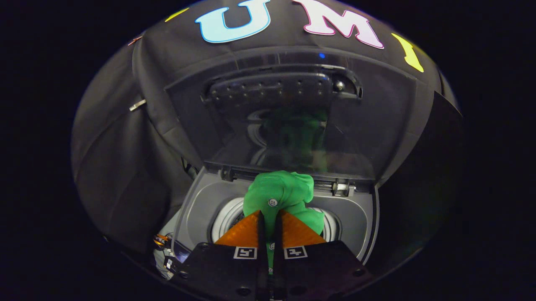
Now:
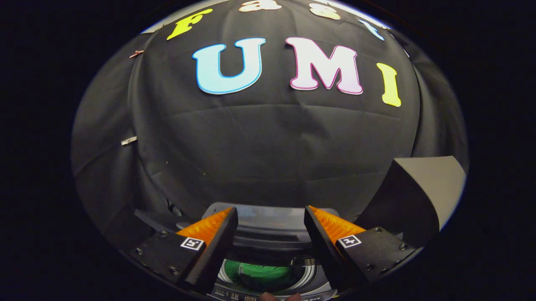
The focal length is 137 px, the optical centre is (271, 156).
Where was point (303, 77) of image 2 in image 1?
[317, 24]
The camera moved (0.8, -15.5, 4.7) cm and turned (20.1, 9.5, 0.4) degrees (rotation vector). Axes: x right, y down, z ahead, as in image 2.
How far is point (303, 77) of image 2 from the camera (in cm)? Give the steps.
In image 1: (317, 24)
Lens distortion: too large to triangulate
Depth ~ 35.6 cm
